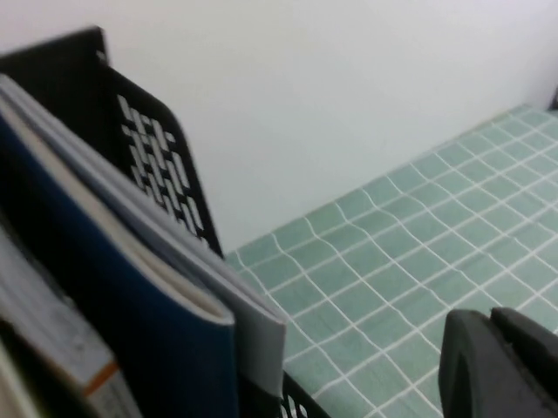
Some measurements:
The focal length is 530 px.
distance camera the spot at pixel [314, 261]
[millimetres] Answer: Judging by eye, the spot at pixel [314, 261] is 632 millimetres from the camera.
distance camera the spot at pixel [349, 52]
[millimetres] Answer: Judging by eye, the spot at pixel [349, 52] is 526 millimetres from the camera.
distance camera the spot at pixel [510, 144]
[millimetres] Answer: Judging by eye, the spot at pixel [510, 144] is 870 millimetres from the camera.
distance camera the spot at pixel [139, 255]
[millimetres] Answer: Judging by eye, the spot at pixel [139, 255] is 198 millimetres from the camera.
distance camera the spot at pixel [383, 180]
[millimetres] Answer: Judging by eye, the spot at pixel [383, 180] is 764 millimetres from the camera.
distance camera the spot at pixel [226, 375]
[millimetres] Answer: Judging by eye, the spot at pixel [226, 375] is 198 millimetres from the camera.
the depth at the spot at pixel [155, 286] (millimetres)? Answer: The spot at pixel [155, 286] lies at roughly 187 millimetres from the camera.
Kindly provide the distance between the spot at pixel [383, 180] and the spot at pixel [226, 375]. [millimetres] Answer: Taking depth into account, the spot at pixel [383, 180] and the spot at pixel [226, 375] are 600 millimetres apart.
